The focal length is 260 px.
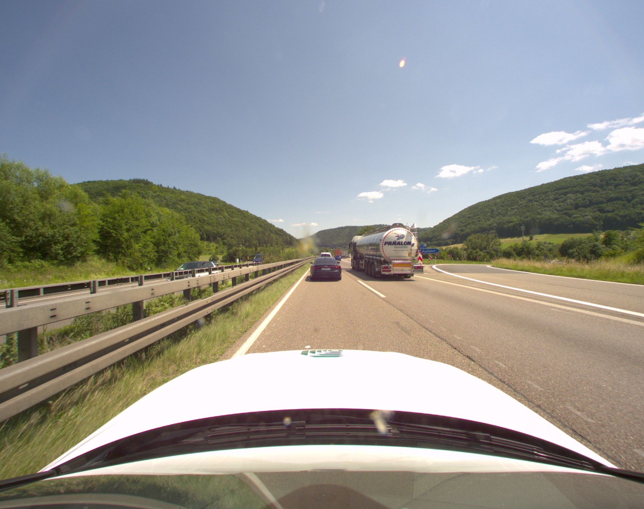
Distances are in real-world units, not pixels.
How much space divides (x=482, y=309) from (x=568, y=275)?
15.2 m

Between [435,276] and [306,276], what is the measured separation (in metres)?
8.70

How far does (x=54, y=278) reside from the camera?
71.9 ft

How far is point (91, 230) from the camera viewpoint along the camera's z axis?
28.7 m

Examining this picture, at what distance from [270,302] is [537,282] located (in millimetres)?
13897

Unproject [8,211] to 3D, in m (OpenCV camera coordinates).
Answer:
(-26.59, -3.63, 21.39)

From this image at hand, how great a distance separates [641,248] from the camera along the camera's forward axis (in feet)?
84.3

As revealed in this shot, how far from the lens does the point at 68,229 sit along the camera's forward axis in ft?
95.8

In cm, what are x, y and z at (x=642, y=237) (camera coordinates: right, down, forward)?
(2985, -160, 2433)

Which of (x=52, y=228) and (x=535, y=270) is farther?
(x=52, y=228)

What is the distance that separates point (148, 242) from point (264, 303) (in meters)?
34.9

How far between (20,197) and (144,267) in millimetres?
14800

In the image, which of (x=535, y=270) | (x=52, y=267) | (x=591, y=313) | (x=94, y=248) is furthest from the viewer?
(x=94, y=248)

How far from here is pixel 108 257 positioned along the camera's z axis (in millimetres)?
31937

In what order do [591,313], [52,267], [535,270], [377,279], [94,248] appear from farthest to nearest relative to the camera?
[94,248] > [52,267] > [535,270] > [377,279] > [591,313]

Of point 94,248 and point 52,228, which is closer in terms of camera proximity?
point 52,228

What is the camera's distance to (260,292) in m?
9.31

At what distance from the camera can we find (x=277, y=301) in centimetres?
840

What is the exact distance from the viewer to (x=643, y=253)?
2401 centimetres

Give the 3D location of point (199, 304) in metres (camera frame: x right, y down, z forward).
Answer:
(-2.14, 0.86, 4.47)

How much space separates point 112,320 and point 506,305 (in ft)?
29.5

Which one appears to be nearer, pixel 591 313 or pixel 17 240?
pixel 591 313

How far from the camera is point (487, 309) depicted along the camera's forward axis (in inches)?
270
